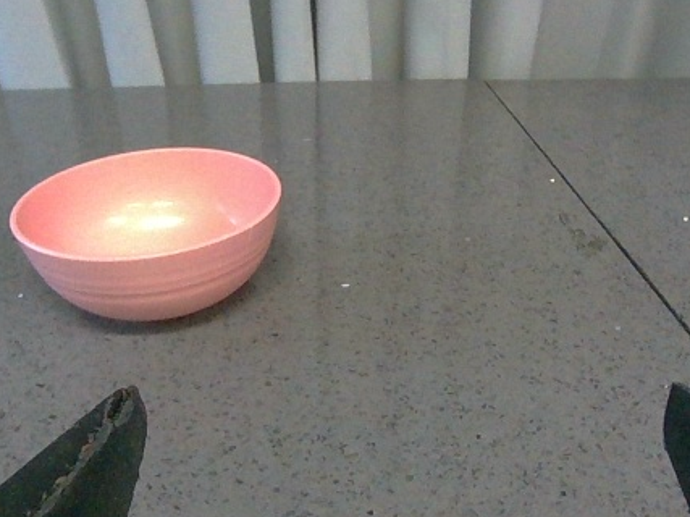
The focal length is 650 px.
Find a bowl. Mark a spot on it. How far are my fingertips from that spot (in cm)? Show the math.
Where the fingertips would meet: at (384, 401), depth ≈ 10.0 cm
Bowl: at (146, 233), depth ≈ 39.1 cm
Ahead = object depth − fingertip depth = 39.1 − 10.0 = 29.1 cm
Right of the fingertips ≈ -12.2 cm
Down from the fingertips ≈ -3.7 cm
Total distance = √(ahead² + right² + down²) = √(29.1² + (-12.2)² + (-3.7)²) = 31.8 cm
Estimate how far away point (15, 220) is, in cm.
30.5
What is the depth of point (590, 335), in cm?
31.8
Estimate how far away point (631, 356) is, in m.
0.304
